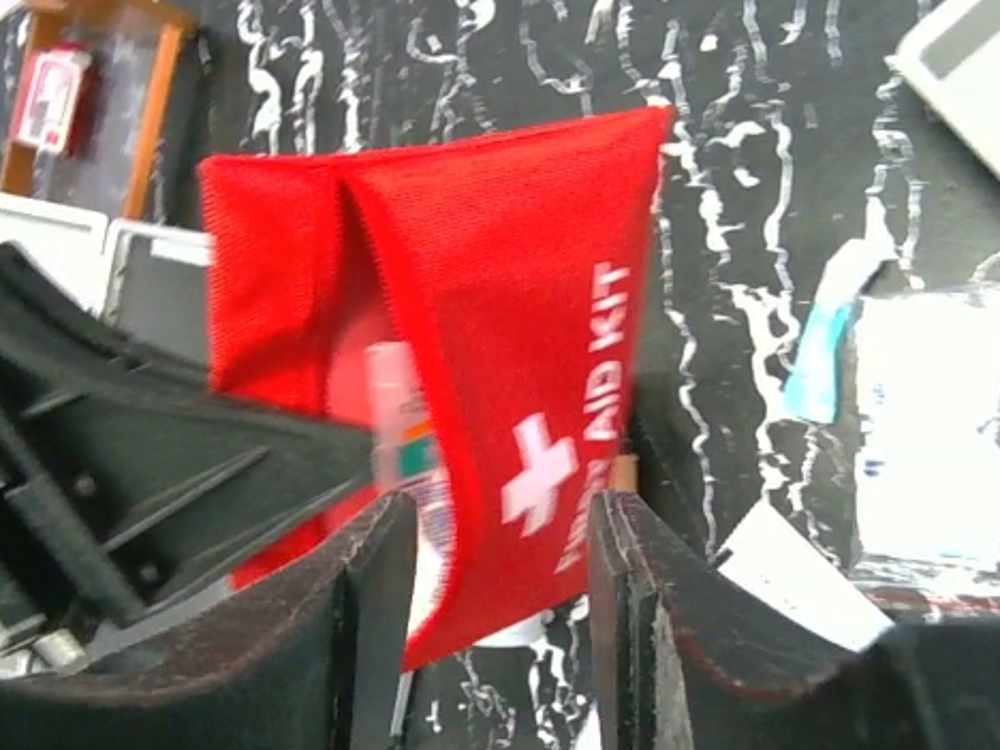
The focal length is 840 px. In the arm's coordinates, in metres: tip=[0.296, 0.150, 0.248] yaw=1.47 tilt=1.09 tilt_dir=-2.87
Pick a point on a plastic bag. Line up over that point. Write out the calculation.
Plastic bag: pixel (975, 473)
Where the gripper would land: (839, 496)
Error right in the image ≈ 0.051 m
Error up in the image ≈ 0.008 m
Image right, in the arm's axes = (cos(yaw), sin(yaw)) = (cos(1.47), sin(1.47)) = (0.101, 0.995)
Image up, in the arm's axes = (-sin(yaw), cos(yaw)) = (-0.995, 0.101)
Move = error right * image right + error up * image up = 0.051 * (0.101, 0.995) + 0.008 * (-0.995, 0.101) = (-0.003, 0.052) m
Goal = tip + move = (0.296, 0.150) + (-0.003, 0.052) = (0.293, 0.202) m
Length of the move = sqrt((-0.003)^2 + 0.052^2) = 0.052 m
Lined up to begin with (within 0.02 m)? 0.052 >= 0.02, so no
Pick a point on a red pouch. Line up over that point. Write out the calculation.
Red pouch: pixel (494, 248)
Where the gripper would land: (839, 496)
Error right in the image ≈ -0.031 m
Error up in the image ≈ 0.061 m
Image right, in the arm's axes = (cos(yaw), sin(yaw)) = (cos(1.47), sin(1.47)) = (0.101, 0.995)
Image up, in the arm's axes = (-sin(yaw), cos(yaw)) = (-0.995, 0.101)
Move = error right * image right + error up * image up = -0.031 * (0.101, 0.995) + 0.061 * (-0.995, 0.101) = (-0.064, -0.025) m
Goal = tip + move = (0.296, 0.150) + (-0.064, -0.025) = (0.232, 0.125) m
Length of the move = sqrt((-0.064)^2 + (-0.025)^2) = 0.069 m
Lined up to begin with (within 0.02 m)? 0.069 >= 0.02, so no
